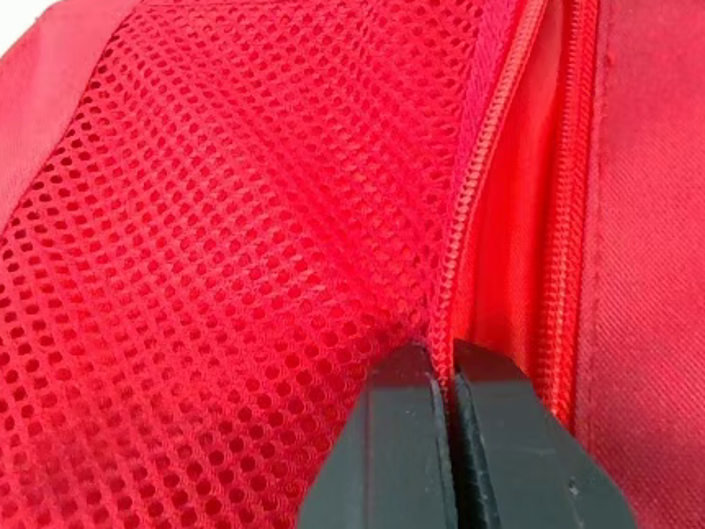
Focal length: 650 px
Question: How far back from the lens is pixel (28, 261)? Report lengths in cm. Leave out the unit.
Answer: 12.5

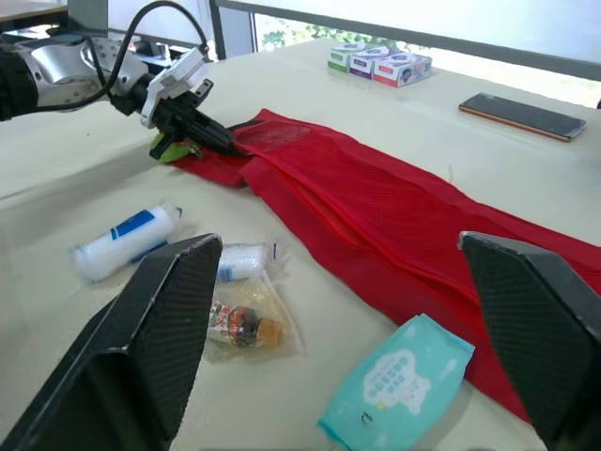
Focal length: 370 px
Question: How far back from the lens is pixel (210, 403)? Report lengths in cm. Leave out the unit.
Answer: 22.6

